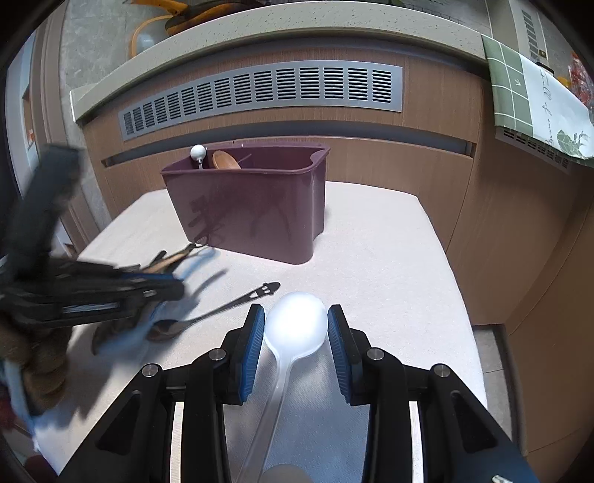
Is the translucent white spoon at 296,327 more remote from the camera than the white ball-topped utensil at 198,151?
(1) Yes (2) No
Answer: 2
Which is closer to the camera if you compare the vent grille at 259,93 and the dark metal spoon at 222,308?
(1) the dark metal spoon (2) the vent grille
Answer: 1
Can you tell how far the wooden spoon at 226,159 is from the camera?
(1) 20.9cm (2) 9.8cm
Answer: 1
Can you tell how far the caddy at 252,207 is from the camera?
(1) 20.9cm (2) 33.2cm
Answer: 1
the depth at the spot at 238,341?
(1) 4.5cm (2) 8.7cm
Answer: 2
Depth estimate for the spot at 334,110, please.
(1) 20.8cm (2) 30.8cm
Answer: 2
